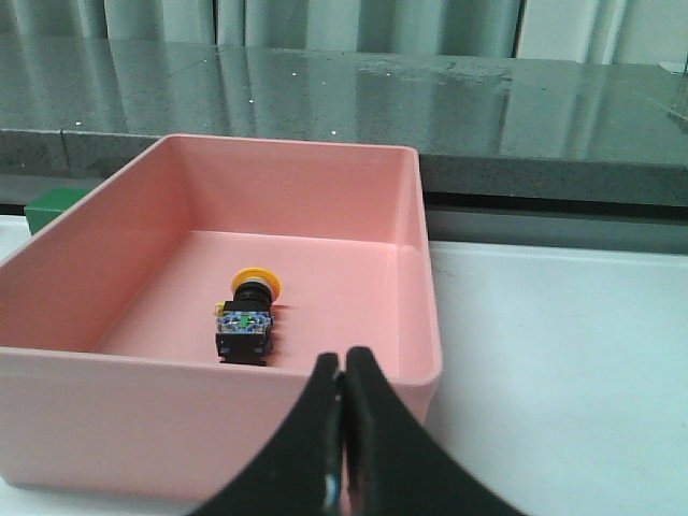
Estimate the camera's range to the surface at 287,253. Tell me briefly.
Somewhere near 512 millimeters.
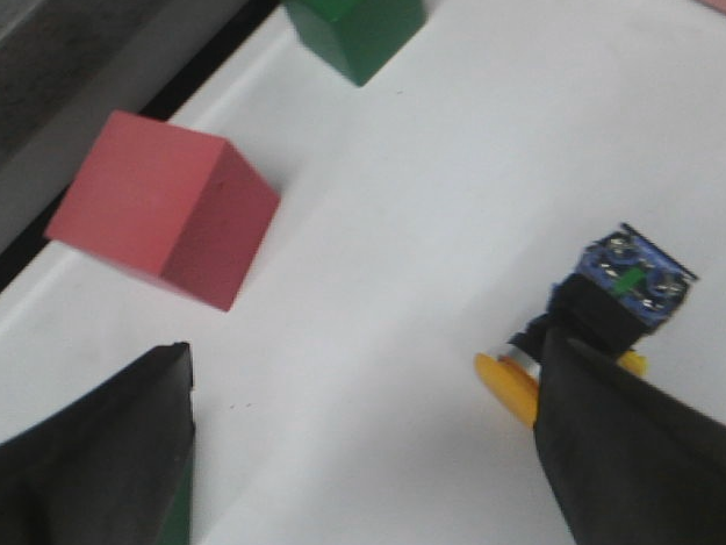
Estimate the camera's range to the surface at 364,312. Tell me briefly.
Somewhere near 255 millimeters.
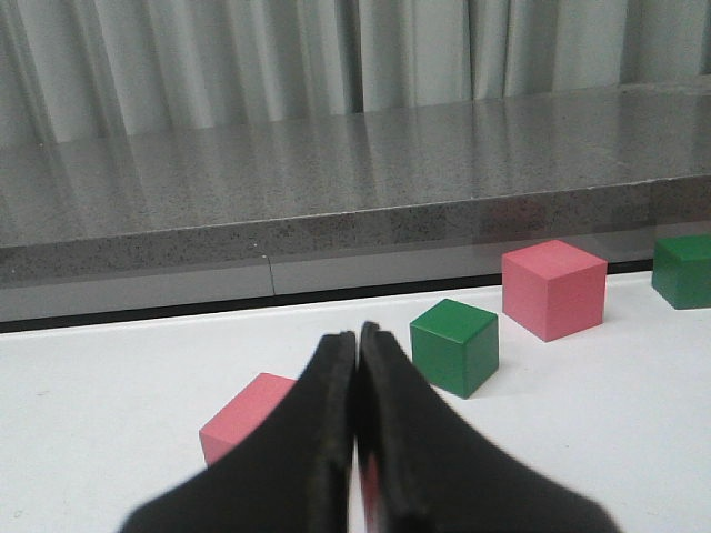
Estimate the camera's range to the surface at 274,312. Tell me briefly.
Somewhere near 560 millimeters.
